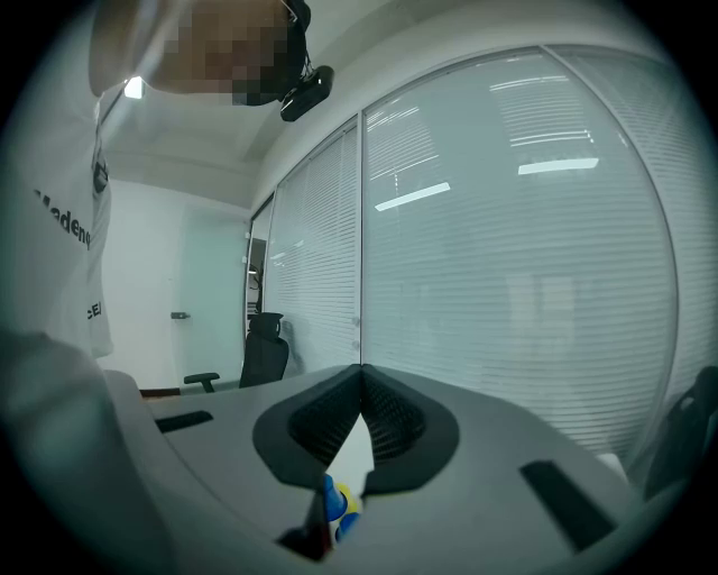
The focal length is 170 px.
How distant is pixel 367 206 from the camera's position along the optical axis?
0.700 m

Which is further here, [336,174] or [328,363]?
[336,174]

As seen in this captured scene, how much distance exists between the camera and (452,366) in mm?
438

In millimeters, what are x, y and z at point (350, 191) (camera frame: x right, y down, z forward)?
(-44, -457, 781)

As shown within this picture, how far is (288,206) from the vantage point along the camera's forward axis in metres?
1.236

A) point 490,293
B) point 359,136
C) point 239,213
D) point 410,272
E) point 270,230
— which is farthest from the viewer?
point 239,213

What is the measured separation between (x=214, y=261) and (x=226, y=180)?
1176mm

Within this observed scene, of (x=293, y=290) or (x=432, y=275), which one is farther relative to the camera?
(x=293, y=290)

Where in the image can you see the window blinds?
(539, 247)

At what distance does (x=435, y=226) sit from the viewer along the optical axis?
1.654 ft

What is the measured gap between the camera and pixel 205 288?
5.343ft

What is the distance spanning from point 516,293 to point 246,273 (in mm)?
2520

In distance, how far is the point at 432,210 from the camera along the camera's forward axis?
1.685 feet

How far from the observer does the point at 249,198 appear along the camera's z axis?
2.054 metres

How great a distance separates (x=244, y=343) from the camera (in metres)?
1.889

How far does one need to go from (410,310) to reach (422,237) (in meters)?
0.245

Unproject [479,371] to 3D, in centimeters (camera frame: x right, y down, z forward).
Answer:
(33.5, 24.4, 38.7)

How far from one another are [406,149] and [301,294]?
91.0 centimetres
